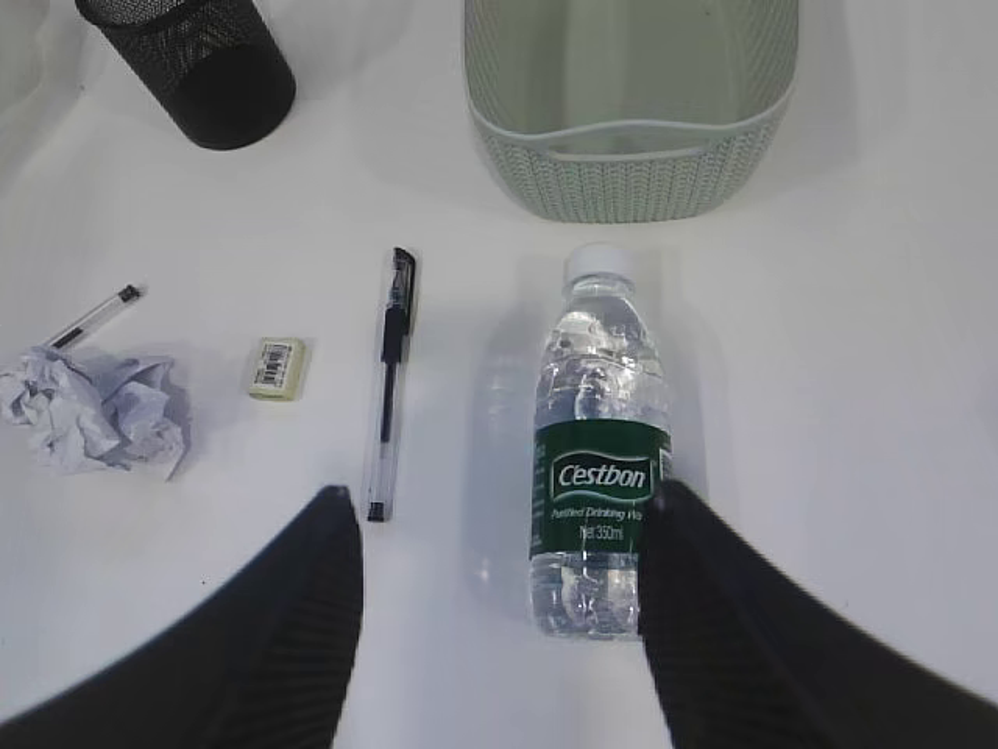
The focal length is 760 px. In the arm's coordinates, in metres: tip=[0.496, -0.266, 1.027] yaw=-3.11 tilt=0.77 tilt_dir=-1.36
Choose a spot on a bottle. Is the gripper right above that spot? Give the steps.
Bottle: at (601, 420)
Going straight down, the gripper lands at: (569, 564)
Gap right in the image ≈ 0.016 m
Gap up in the image ≈ 0.058 m
Image right, in the arm's axes = (cos(yaw), sin(yaw)) = (cos(-3.11), sin(-3.11)) = (-1.000, -0.032)
Image up, in the arm's axes = (-sin(yaw), cos(yaw)) = (0.032, -1.000)
Move = gap right × image right + gap up × image up = 0.016 × (-1.000, -0.032) + 0.058 × (0.032, -1.000) = (-0.014, -0.059) m
Target = tip + move = (0.496, -0.266) + (-0.014, -0.059) = (0.482, -0.325) m
Distance to move = √((-0.014)² + (-0.059)²) = 0.061 m
Lined up (within 0.02 m)? 0.061 ≥ 0.02, so no
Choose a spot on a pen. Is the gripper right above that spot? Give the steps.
Pen: at (396, 331)
Going straight down, the gripper lands at: (569, 564)
Gap right in the image ≈ -0.089 m
Gap up in the image ≈ 0.124 m
Image right, in the arm's axes = (cos(yaw), sin(yaw)) = (cos(-3.11), sin(-3.11)) = (-1.000, -0.032)
Image up, in the arm's axes = (-sin(yaw), cos(yaw)) = (0.032, -1.000)
Move = gap right × image right + gap up × image up = -0.089 × (-1.000, -0.032) + 0.124 × (0.032, -1.000) = (0.093, -0.121) m
Target = tip + move = (0.496, -0.266) + (0.093, -0.121) = (0.589, -0.387) m
Distance to move = √(0.093² + (-0.121)²) = 0.153 m
Lined up (within 0.02 m)? 0.153 ≥ 0.02, so no
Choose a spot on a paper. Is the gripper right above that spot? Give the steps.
Paper: at (95, 414)
Going straight down, the gripper lands at: (569, 564)
Gap right in the image ≈ -0.215 m
Gap up in the image ≈ 0.073 m
Image right, in the arm's axes = (cos(yaw), sin(yaw)) = (cos(-3.11), sin(-3.11)) = (-1.000, -0.032)
Image up, in the arm's axes = (-sin(yaw), cos(yaw)) = (0.032, -1.000)
Move = gap right × image right + gap up × image up = -0.215 × (-1.000, -0.032) + 0.073 × (0.032, -1.000) = (0.217, -0.066) m
Target = tip + move = (0.496, -0.266) + (0.217, -0.066) = (0.713, -0.332) m
Distance to move = √(0.217² + (-0.066)²) = 0.227 m
Lined up (within 0.02 m)? 0.227 ≥ 0.02, so no
